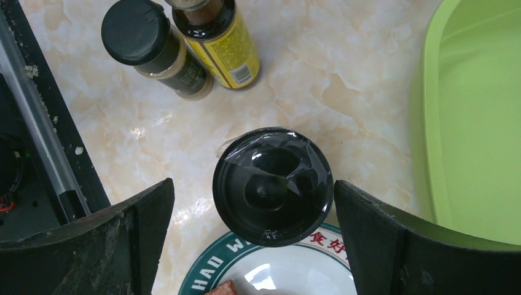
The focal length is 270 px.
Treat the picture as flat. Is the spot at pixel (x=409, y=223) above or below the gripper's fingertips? Below
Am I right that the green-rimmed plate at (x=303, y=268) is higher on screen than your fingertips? No
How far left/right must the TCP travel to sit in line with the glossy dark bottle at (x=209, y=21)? 0.023 m left
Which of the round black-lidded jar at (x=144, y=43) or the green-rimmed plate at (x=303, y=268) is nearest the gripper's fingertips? The round black-lidded jar
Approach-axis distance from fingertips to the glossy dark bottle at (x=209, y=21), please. 0.062 m
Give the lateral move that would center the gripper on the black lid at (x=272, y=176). 0.010 m right
